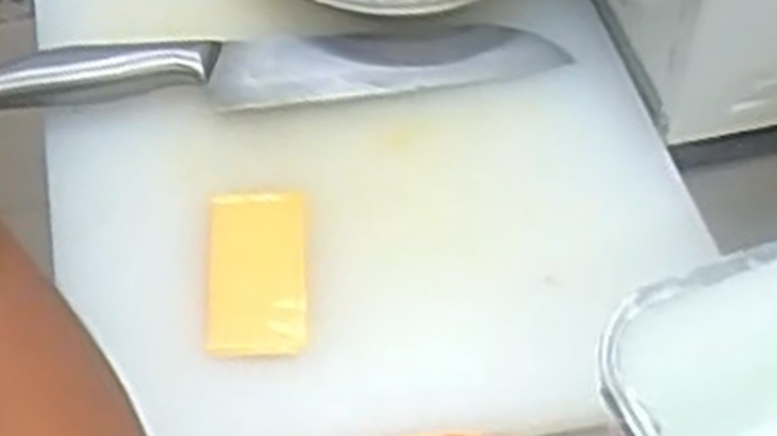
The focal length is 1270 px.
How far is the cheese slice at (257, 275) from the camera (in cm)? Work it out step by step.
Opposite edges: (257, 192), (256, 359)
Physical span: about 7.0 cm
Span in pixels = sqrt((257 - 256)^2 + (359 - 192)^2) = 167 px
Depth = focal length * physical span / span in pixels = 1270 * 7.0 / 167 = 53.2 cm
